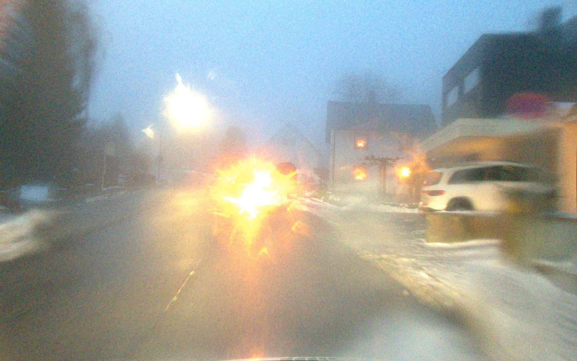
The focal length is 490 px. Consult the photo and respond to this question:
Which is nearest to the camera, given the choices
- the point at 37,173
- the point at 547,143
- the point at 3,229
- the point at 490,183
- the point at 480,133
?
the point at 3,229

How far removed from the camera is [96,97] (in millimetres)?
19960

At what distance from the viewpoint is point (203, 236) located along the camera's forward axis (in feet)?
41.5

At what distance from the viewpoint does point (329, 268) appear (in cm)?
851

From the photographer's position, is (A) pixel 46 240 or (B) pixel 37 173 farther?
(B) pixel 37 173

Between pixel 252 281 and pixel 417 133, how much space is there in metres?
36.8

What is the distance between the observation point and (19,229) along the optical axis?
39.5 ft

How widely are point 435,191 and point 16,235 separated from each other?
10348 millimetres

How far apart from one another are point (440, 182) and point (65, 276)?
9340 mm

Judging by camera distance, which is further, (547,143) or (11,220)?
(547,143)

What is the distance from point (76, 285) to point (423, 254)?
669cm

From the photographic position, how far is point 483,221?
11566 millimetres

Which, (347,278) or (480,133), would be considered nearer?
(347,278)

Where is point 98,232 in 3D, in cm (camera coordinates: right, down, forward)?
(-553, 148, 1375)

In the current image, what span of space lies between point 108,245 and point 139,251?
1.21 m

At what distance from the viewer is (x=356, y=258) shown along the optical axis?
378 inches

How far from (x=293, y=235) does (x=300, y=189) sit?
2183 cm

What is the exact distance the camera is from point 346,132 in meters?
42.2

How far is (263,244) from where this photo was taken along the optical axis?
11310 mm

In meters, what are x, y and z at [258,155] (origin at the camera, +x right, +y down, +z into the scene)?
(-4.00, -2.43, 56.67)

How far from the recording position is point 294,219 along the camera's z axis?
18.1 meters

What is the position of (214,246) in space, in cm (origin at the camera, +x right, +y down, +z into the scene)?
(-178, 149, 1102)

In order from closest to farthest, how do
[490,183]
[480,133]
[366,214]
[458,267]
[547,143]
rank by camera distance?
[458,267] < [490,183] < [480,133] < [547,143] < [366,214]
